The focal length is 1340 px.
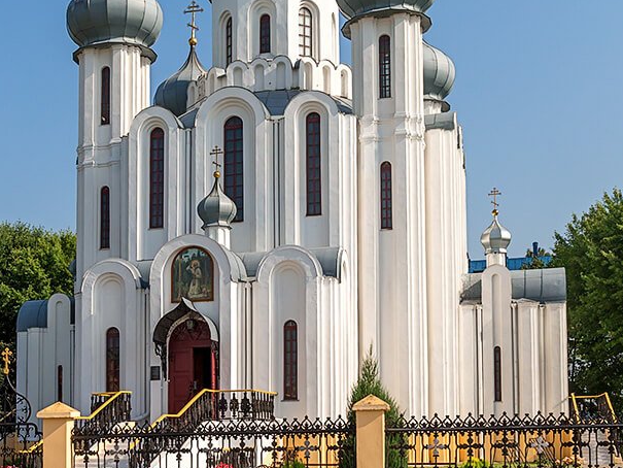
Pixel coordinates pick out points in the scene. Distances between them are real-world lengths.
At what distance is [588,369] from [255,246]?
14.5 m

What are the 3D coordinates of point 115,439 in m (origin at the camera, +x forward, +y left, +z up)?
(16.97, 2.46, -2.57)

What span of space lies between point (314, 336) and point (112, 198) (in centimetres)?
753

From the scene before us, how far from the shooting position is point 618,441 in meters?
17.2

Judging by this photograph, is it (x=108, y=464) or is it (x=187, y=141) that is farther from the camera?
(x=187, y=141)

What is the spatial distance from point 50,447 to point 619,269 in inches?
984

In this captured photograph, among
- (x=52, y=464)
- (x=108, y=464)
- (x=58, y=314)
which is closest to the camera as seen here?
(x=52, y=464)

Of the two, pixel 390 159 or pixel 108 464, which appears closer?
pixel 108 464

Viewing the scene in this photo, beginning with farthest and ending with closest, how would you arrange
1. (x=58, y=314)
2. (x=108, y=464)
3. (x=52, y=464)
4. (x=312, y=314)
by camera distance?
(x=58, y=314)
(x=312, y=314)
(x=108, y=464)
(x=52, y=464)

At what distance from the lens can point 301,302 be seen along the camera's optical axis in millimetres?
30539

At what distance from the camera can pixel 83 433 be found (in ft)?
55.7

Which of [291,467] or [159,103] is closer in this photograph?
[291,467]

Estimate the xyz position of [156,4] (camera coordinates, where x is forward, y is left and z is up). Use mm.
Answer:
(35900, 4197, 6181)

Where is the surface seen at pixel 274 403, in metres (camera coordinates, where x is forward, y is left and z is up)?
(30.26, 0.83, -3.77)

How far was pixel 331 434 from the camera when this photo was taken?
16496 millimetres

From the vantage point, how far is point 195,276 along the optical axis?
3090 centimetres

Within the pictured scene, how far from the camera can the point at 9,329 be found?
154ft

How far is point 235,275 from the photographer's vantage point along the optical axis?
30.6 metres

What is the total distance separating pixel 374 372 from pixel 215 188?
5.93 m

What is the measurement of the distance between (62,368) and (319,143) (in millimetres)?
9406

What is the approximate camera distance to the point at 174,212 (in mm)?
32904

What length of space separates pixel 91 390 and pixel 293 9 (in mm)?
10989

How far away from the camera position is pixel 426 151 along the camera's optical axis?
3317cm
